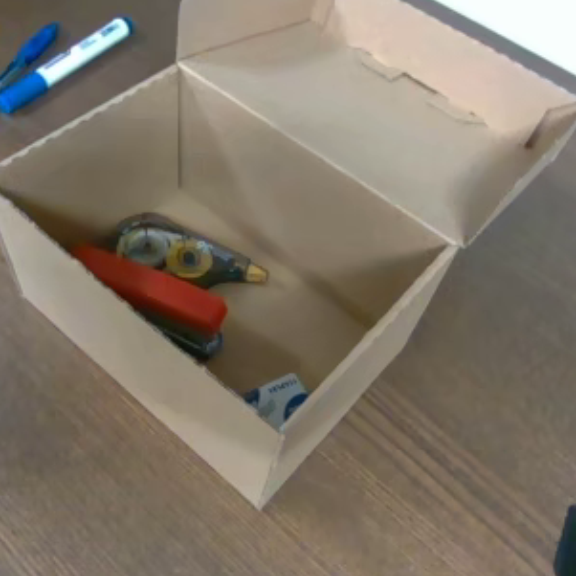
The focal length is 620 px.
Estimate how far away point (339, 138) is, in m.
0.340
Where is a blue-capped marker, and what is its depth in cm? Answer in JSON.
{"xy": [60, 67], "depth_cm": 47.8}
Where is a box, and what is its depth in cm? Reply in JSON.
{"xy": [335, 138], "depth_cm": 34.0}
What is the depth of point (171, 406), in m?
0.315
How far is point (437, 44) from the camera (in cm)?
38.9
